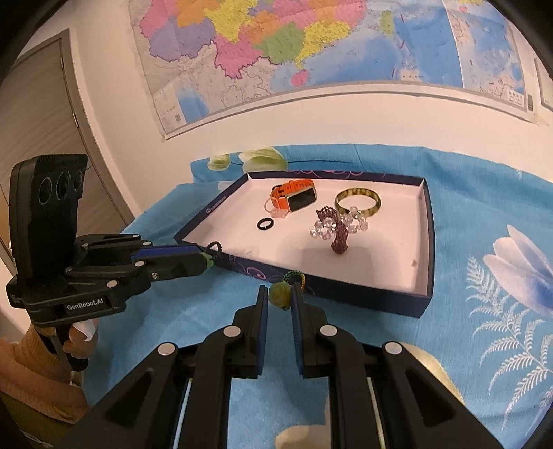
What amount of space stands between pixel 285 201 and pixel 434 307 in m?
0.215

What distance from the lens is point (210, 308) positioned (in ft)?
0.653

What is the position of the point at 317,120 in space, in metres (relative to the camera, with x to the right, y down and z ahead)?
(0.071, -0.215, 0.336)

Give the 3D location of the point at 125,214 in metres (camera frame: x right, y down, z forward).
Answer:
(-0.977, -0.159, 1.102)

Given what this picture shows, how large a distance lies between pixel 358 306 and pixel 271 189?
257 mm

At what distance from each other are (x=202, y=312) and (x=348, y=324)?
14.1 cm

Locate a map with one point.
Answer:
(311, 52)

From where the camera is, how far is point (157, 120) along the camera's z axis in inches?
21.06

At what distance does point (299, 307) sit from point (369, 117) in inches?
13.02

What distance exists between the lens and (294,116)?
351 millimetres

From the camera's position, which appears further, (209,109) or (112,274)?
(209,109)

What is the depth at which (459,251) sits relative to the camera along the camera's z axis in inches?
6.32

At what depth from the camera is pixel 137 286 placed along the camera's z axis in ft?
0.367

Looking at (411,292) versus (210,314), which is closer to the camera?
(411,292)

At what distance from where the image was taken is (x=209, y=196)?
1.360ft

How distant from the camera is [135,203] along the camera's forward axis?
112.9cm

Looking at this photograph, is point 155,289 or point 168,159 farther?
point 168,159

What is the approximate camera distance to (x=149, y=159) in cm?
71.7
